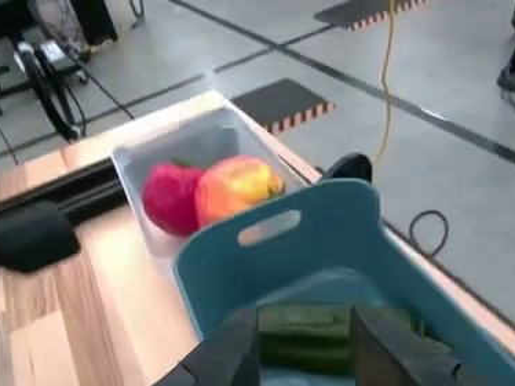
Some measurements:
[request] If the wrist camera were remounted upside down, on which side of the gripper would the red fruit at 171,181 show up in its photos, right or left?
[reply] Right.
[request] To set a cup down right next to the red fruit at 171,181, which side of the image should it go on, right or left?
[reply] Left.
